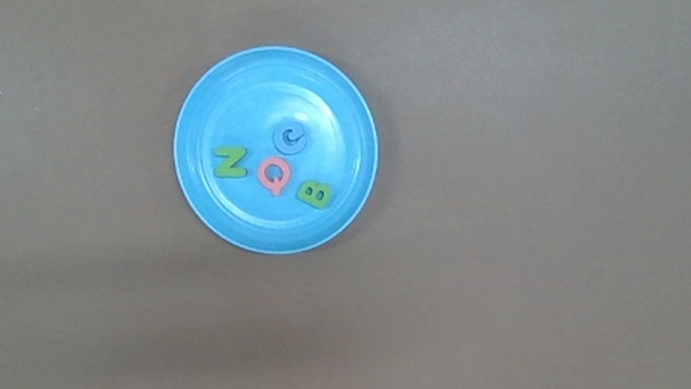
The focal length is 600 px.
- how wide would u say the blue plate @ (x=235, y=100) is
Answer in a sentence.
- Width-wise, the blue plate @ (x=235, y=100) comes in at 19.8 cm.
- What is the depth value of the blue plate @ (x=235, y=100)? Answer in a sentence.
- The blue plate @ (x=235, y=100) appears at a camera distance of 58.5 cm.
